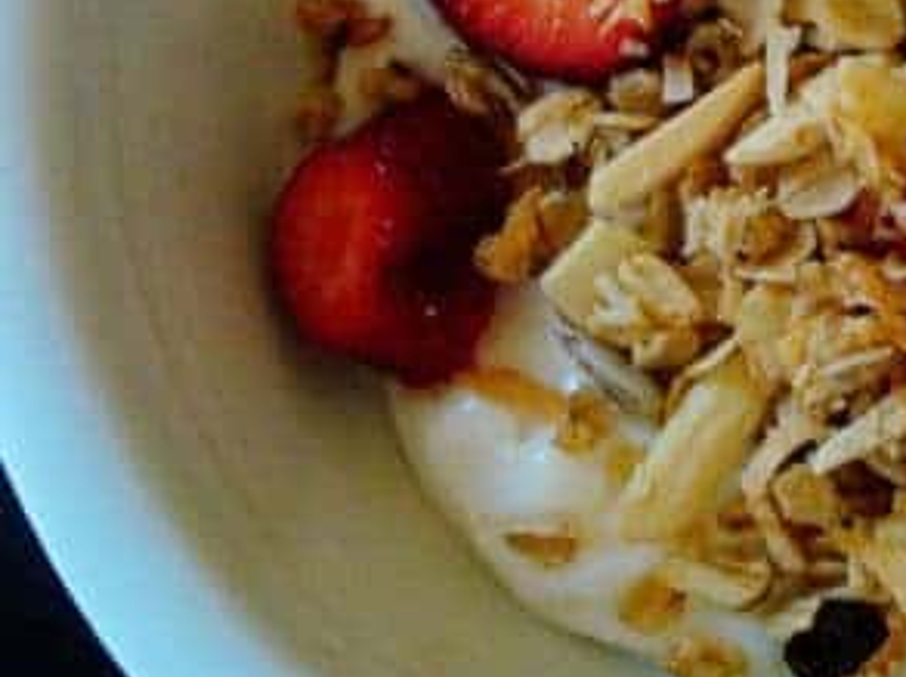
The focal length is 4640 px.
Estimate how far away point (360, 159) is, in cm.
38.5
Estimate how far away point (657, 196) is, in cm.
37.7
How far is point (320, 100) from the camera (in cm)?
39.6
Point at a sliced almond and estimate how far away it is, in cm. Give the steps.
Location: (675, 143)
Edge pixels: (592, 205), (765, 75)
Apparent size = sqrt((765 - 592)**2 + (205 - 75)**2) = 216 px
Real size ~ 1.8 cm
Depth = focal length * real size / apparent size = 4640 * 1.8 / 216 = 38.7 cm
